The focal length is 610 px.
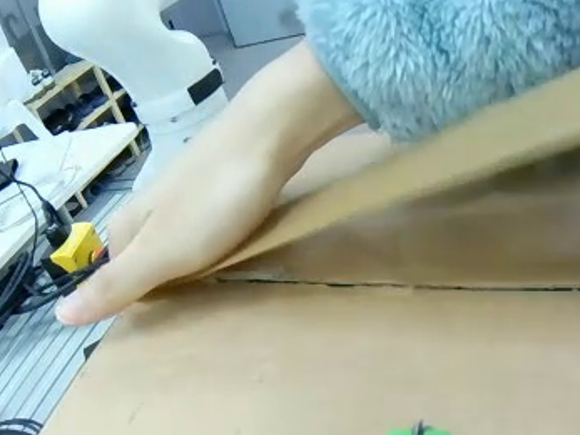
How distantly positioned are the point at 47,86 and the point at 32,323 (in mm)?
2217

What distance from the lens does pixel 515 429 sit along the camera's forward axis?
5.98 inches

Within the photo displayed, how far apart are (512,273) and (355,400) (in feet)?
0.249

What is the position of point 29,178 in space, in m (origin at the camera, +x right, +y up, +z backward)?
(-0.492, 0.085, -1.058)

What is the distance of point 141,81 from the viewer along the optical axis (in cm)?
67.8

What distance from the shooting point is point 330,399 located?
18.8cm

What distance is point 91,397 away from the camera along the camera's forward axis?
23.3cm

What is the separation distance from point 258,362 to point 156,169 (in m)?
0.586

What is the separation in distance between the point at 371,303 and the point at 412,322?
0.021m

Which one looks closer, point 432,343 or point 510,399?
point 510,399

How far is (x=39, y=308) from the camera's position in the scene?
81.1cm

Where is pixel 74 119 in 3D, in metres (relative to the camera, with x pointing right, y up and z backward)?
(-1.070, 0.499, -2.823)

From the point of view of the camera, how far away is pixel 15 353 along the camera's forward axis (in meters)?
0.744

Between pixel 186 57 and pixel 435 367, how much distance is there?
58.4 cm

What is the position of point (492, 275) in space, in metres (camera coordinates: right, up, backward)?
(0.074, -0.020, -0.210)

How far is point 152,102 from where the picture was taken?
701 mm

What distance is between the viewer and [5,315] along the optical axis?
0.756m

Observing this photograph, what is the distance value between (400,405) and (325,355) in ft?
0.124

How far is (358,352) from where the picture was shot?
0.200m
